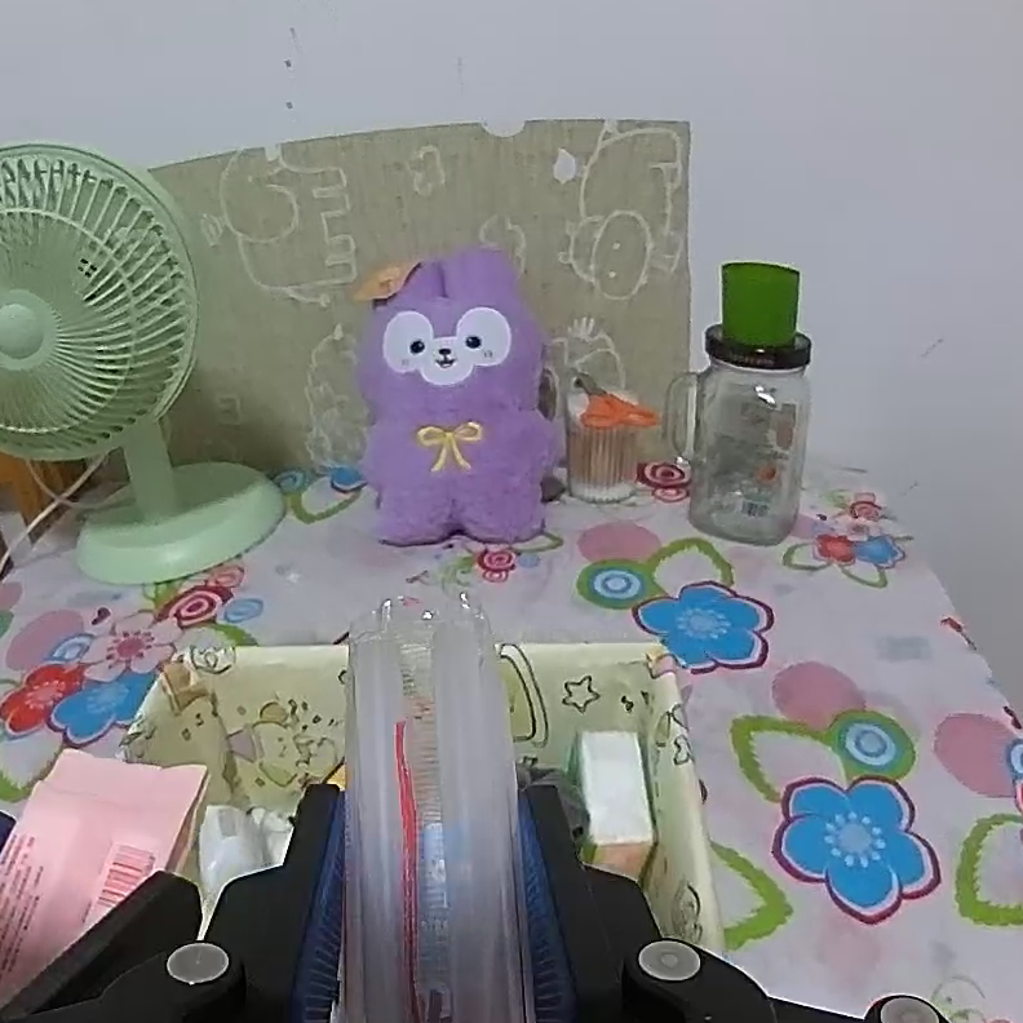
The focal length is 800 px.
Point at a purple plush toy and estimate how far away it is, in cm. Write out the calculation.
Pixel: (466, 450)
Endpoints: (365, 400), (537, 393)
Size in pixels = sqrt((537 - 365)^2 + (400 - 393)^2) = 172 px
Real size ≈ 12.1 cm
Depth = focal length * real size / size in pixels = 800 * 12.1 / 172 = 56.3 cm
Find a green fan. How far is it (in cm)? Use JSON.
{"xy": [43, 293], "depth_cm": 40.0}
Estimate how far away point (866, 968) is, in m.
0.257
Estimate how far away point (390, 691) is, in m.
0.108
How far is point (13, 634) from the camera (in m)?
0.520
